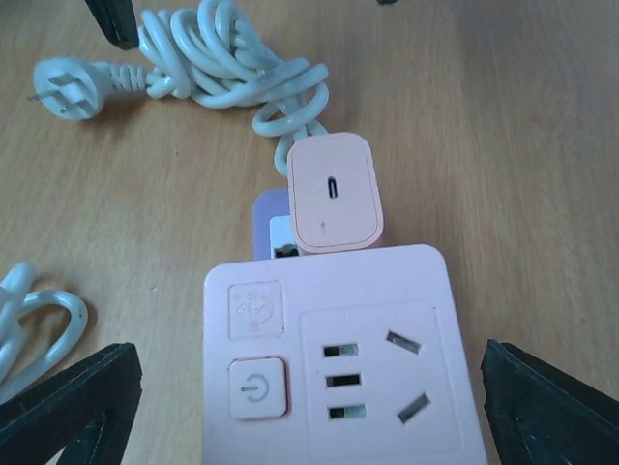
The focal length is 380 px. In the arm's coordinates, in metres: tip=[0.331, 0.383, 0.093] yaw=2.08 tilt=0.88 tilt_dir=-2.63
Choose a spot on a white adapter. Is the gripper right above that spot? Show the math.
White adapter: at (336, 362)
Where the gripper would land: (309, 364)
Gap right in the picture ≈ 0.005 m
Gap up in the picture ≈ -0.001 m
Picture right, in the arm's axes = (cos(yaw), sin(yaw)) = (cos(2.08), sin(2.08)) = (-0.487, 0.873)
Picture up, in the arm's axes = (-sin(yaw), cos(yaw)) = (-0.873, -0.487)
Move = gap right × picture right + gap up × picture up = 0.005 × (-0.487, 0.873) + (-0.001) × (-0.873, -0.487) = (-0.002, 0.005) m
Target = tip + move = (0.331, 0.383) + (-0.002, 0.005) = (0.329, 0.388) m
Length of the move = √((-0.002)² + 0.005²) = 0.005 m
Lined up (within 0.02 m)? 0.005 < 0.02, so yes
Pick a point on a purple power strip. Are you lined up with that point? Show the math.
Purple power strip: at (272, 202)
Where the gripper would land: (309, 364)
Gap right in the picture ≈ -0.017 m
Gap up in the picture ≈ 0.072 m
Picture right, in the arm's axes = (cos(yaw), sin(yaw)) = (cos(2.08), sin(2.08)) = (-0.487, 0.873)
Picture up, in the arm's axes = (-sin(yaw), cos(yaw)) = (-0.873, -0.487)
Move = gap right × picture right + gap up × picture up = -0.017 × (-0.487, 0.873) + 0.072 × (-0.873, -0.487) = (-0.055, -0.050) m
Target = tip + move = (0.331, 0.383) + (-0.055, -0.050) = (0.276, 0.333) m
Length of the move = √((-0.055)² + (-0.050)²) = 0.074 m
Lined up (within 0.02 m)? 0.074 ≥ 0.02, so no
